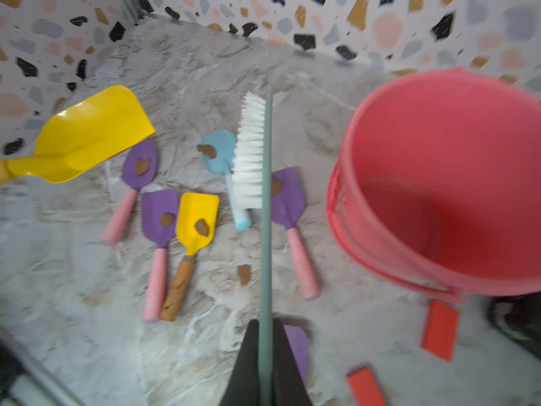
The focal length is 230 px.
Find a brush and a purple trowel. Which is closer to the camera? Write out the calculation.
Brush: at (253, 164), depth ≈ 12.1 cm
Purple trowel: at (158, 202), depth ≈ 41.0 cm
Compare the depths: 12.1 < 41.0
Closer: brush
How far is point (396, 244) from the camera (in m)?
0.184
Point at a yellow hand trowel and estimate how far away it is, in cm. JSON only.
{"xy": [199, 206], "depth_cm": 39.7}
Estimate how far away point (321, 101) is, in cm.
47.8
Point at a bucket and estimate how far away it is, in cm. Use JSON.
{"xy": [460, 193], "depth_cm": 28.6}
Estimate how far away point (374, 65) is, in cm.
51.0
